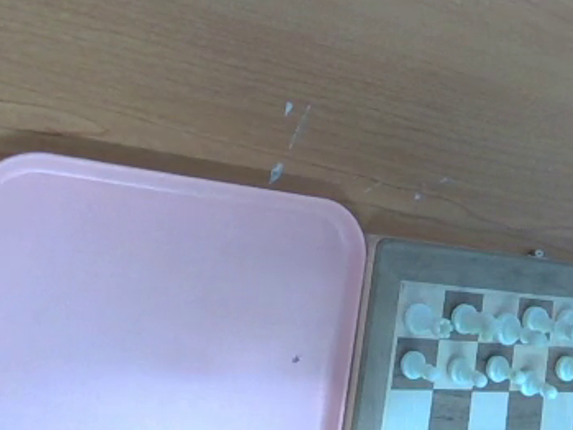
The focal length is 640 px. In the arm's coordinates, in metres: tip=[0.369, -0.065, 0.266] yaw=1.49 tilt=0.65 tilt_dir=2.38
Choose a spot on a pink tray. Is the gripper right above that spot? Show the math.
Pink tray: at (166, 314)
Going straight down, the gripper lands at: (67, 223)
Error right in the picture ≈ 0.051 m
Error up in the picture ≈ -0.049 m
Picture right, in the arm's axes = (cos(yaw), sin(yaw)) = (cos(1.49), sin(1.49)) = (0.081, 0.997)
Picture up, in the arm's axes = (-sin(yaw), cos(yaw)) = (-0.997, 0.081)
Move = error right · picture right + error up · picture up = 0.051 · (0.081, 0.997) + (-0.049) · (-0.997, 0.081) = (0.053, 0.047) m
Target = tip + move = (0.369, -0.065) + (0.053, 0.047) = (0.422, -0.018) m
Length of the move = √(0.053² + 0.047²) = 0.071 m
Lined up (within 0.02 m)? 0.071 ≥ 0.02, so no
